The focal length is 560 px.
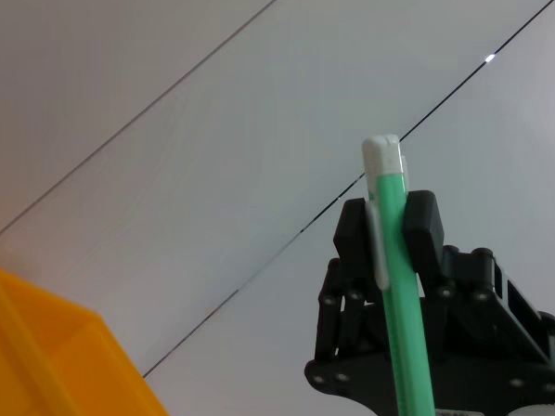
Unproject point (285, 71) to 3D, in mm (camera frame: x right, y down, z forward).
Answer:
(7, -126, 518)

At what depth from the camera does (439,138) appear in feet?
2.71

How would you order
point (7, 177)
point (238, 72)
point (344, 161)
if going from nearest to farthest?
point (7, 177) < point (238, 72) < point (344, 161)

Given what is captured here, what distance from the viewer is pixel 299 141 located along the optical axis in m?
0.62

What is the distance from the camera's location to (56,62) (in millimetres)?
351

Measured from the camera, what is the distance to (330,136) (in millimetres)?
671

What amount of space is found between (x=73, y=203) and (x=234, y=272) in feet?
1.08

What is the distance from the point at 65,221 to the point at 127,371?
0.13 meters

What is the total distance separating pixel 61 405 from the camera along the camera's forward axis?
0.30 meters

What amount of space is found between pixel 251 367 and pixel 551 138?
0.52 meters

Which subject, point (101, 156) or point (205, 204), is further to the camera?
point (205, 204)

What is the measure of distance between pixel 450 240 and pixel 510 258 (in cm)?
7.7

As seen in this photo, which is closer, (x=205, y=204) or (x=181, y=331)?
(x=205, y=204)

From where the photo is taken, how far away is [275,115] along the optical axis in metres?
0.56

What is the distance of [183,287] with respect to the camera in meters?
0.68

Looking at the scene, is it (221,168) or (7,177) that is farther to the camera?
(221,168)

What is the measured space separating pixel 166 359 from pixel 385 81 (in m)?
0.46

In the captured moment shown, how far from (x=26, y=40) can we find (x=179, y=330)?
49.8cm

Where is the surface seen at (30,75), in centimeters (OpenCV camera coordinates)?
(-15.0, -8.0, 34.5)

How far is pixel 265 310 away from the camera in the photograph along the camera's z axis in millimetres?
775

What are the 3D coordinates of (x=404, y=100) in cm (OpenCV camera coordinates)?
(16.6, -14.1, 74.4)

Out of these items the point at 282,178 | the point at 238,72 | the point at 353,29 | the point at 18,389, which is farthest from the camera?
the point at 282,178

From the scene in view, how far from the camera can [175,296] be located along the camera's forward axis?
26.65 inches
